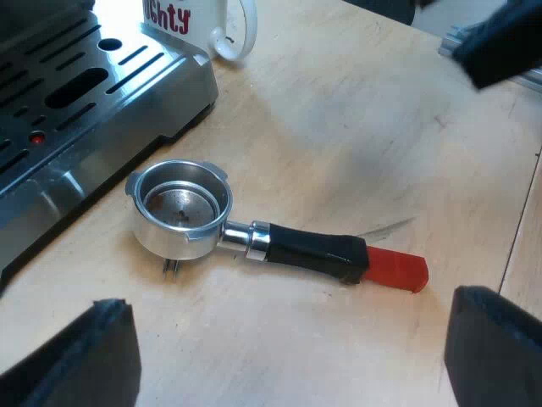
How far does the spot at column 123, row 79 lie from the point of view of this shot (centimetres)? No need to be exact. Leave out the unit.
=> 39
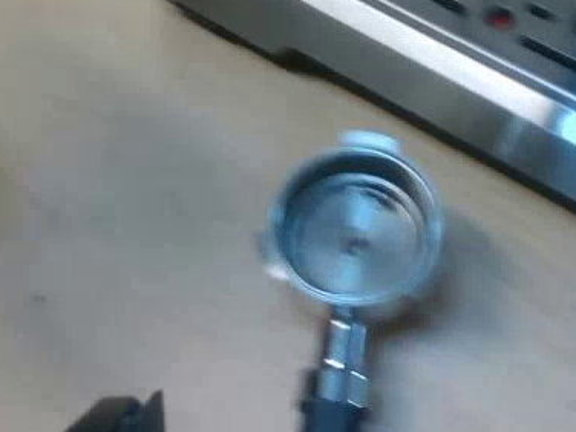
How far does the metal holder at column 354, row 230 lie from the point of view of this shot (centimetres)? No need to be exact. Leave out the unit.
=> 34
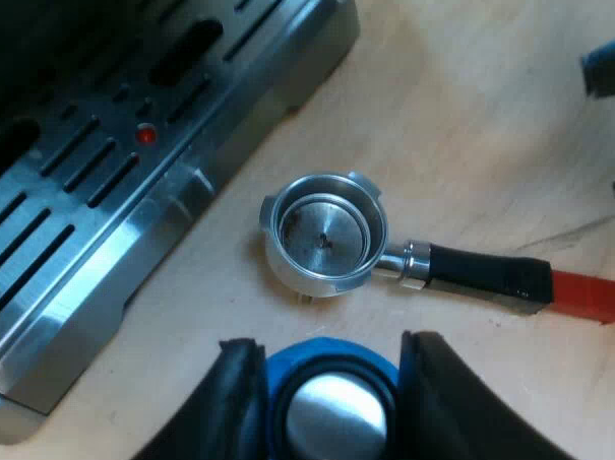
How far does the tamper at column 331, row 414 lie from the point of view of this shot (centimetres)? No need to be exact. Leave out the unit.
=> 10
